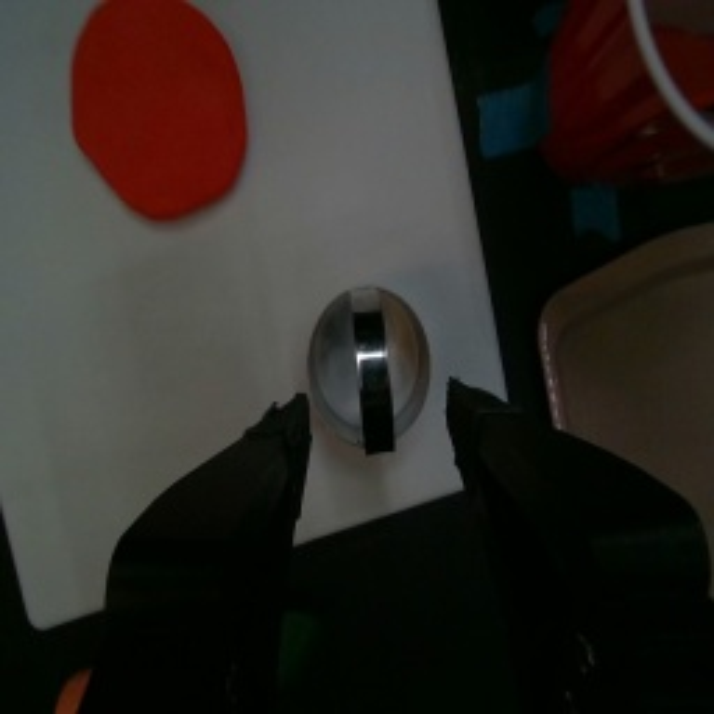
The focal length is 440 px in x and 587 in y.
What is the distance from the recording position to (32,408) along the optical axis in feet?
0.720

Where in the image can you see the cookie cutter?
[372, 375]

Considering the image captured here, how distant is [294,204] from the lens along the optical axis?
0.728 ft

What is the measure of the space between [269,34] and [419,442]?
6.82 inches

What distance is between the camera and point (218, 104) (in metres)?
0.216

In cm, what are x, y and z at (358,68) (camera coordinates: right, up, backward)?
(0.0, 11.0, -22.2)

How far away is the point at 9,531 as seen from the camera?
220mm

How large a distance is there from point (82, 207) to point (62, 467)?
99mm

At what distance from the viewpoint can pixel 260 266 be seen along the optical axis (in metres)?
0.222

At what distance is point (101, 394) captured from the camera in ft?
0.723

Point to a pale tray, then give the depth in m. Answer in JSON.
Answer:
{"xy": [648, 350], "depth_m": 0.227}

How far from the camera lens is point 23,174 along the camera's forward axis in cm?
21.8

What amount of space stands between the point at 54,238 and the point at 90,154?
37 mm

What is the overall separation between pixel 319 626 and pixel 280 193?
16.9cm

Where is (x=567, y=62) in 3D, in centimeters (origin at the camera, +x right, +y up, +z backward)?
(8.9, 9.4, -18.6)

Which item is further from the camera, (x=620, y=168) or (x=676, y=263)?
(x=676, y=263)

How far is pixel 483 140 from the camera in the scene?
0.225 m

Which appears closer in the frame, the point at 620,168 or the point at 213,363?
the point at 620,168

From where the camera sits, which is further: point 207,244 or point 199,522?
point 207,244
